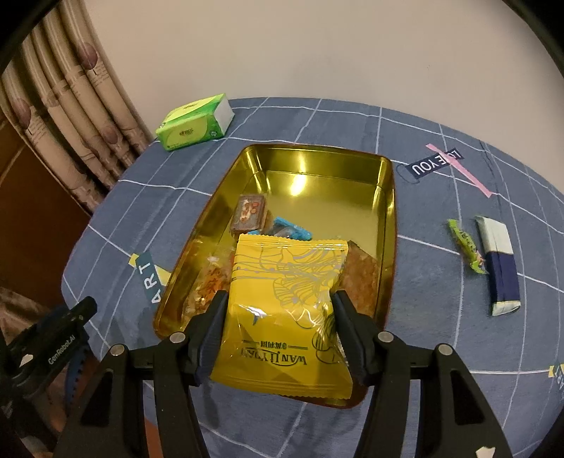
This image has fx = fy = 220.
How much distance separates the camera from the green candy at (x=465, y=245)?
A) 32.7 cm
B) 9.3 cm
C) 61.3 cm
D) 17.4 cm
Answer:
D)
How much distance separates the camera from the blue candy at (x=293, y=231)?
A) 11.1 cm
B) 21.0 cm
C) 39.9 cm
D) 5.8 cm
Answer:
B)
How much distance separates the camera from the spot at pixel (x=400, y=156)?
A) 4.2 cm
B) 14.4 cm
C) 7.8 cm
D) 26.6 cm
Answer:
D)
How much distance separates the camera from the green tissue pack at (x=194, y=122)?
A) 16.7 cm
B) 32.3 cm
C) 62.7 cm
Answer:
B)
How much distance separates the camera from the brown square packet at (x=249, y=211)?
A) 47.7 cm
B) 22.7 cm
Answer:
B)
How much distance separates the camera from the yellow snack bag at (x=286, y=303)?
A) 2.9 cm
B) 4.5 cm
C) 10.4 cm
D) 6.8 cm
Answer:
C)
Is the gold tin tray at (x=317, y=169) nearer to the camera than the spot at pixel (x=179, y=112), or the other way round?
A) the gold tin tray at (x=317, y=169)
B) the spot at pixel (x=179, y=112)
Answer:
A)
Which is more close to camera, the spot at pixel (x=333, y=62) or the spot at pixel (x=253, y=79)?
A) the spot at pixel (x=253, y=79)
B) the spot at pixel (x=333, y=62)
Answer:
B)
